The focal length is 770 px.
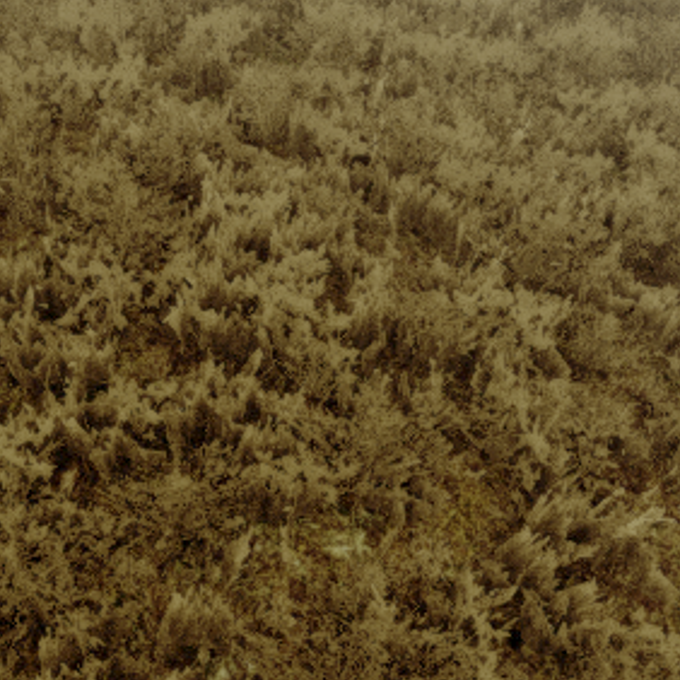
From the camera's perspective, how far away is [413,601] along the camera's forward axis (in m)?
3.70

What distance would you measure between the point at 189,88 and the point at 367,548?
3.63 metres

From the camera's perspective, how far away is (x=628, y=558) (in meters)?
4.01

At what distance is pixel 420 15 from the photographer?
6.91 m

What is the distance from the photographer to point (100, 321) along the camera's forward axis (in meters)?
4.19

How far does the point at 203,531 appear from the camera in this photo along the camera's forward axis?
3512mm

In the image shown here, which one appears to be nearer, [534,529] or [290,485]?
[290,485]

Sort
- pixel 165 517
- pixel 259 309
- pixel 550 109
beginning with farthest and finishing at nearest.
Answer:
pixel 550 109 > pixel 259 309 > pixel 165 517

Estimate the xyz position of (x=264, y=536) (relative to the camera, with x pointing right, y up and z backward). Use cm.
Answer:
(-37, -89, -375)

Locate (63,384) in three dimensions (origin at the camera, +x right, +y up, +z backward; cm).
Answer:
(-141, -21, -389)

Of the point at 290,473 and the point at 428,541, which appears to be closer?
the point at 290,473

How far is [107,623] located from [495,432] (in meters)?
2.08

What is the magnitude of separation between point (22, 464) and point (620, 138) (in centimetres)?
505

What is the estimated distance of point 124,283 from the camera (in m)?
4.01

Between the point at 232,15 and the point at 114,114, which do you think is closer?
the point at 114,114

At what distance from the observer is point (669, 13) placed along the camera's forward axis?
7508 mm

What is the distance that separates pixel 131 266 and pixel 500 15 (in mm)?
5020

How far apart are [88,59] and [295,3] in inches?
81.3

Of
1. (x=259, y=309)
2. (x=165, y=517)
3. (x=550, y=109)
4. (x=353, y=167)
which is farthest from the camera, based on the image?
(x=550, y=109)

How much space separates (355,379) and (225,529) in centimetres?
132

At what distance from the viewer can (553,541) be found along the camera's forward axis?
12.7 feet

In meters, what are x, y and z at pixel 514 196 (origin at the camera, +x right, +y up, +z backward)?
(1.13, 0.97, -5.07)

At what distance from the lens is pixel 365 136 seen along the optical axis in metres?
5.38
